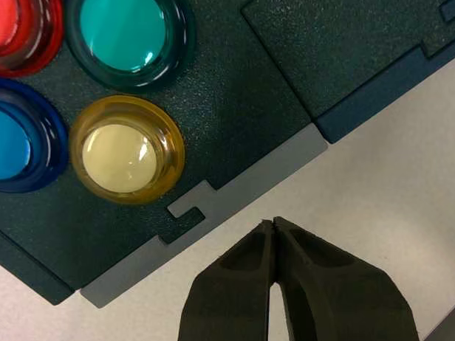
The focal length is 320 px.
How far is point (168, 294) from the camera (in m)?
0.220
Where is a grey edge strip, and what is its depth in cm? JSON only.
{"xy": [221, 202], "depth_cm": 10.4}
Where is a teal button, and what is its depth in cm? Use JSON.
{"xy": [122, 23], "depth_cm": 7.6}
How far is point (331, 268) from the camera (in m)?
0.088
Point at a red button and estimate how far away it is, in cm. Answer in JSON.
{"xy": [1, 34], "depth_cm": 7.6}
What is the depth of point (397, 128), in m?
0.191
